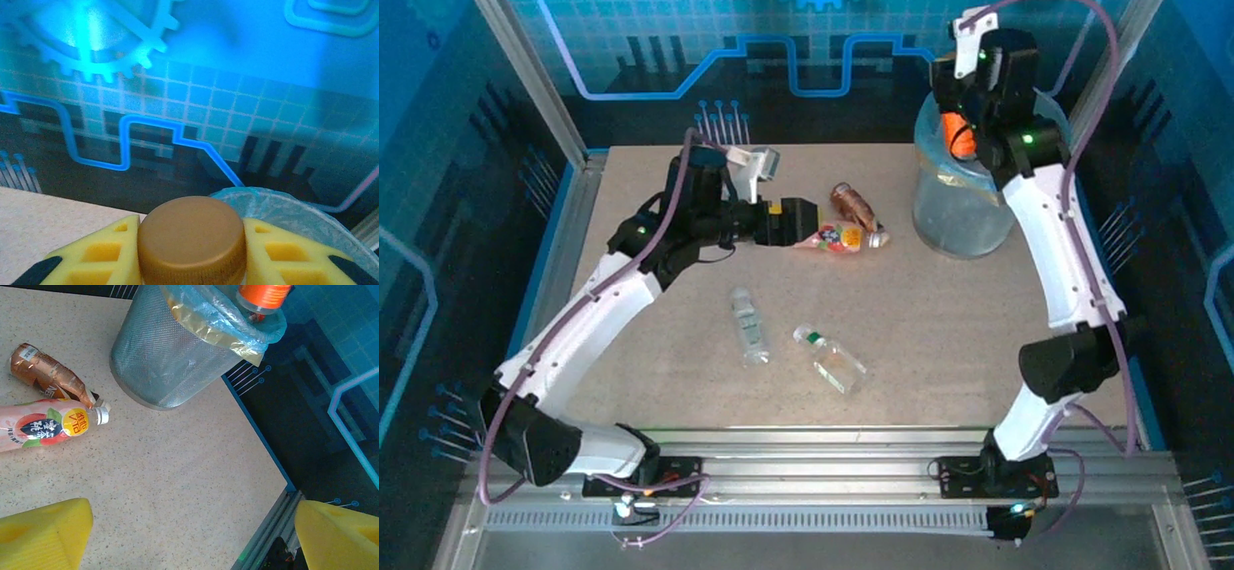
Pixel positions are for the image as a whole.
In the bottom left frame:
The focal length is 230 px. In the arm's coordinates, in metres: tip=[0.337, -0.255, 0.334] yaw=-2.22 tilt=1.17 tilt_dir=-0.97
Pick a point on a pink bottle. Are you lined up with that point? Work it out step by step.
Pink bottle: at (36, 429)
Spot straight below the gripper: (51, 558)
Gap right in the picture: about -0.075 m
Gap up in the picture: about 0.149 m
Picture right, in the arm's axes = (cos(yaw), sin(yaw)) = (cos(-2.22), sin(-2.22)) = (-0.605, -0.797)
Picture up, in the arm's axes = (-sin(yaw), cos(yaw)) = (0.797, -0.605)
Move = gap right * picture right + gap up * picture up = -0.075 * (-0.605, -0.797) + 0.149 * (0.797, -0.605) = (0.164, -0.030) m
New position = tip + move = (0.337, -0.255) + (0.164, -0.030) = (0.501, -0.285) m
Length of the move = sqrt(0.164^2 + (-0.030)^2) = 0.167 m
Lined up (within 0.02 m)? 0.167 >= 0.02, so no
